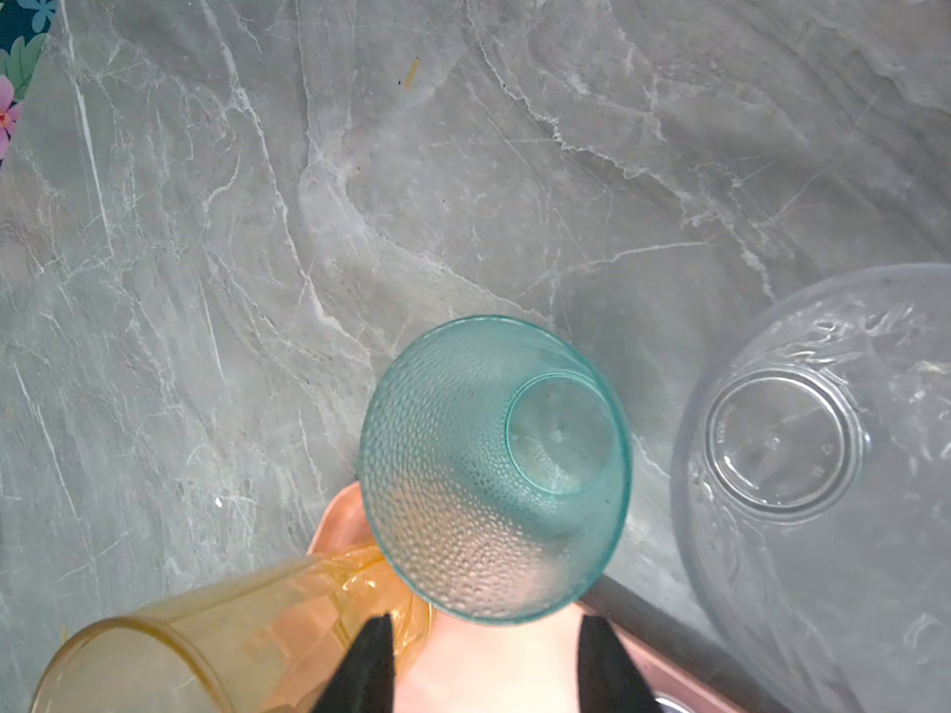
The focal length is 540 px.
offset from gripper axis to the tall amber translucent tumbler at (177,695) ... 0.08 metres left / 0.06 metres down
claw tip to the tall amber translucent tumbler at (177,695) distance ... 0.10 metres
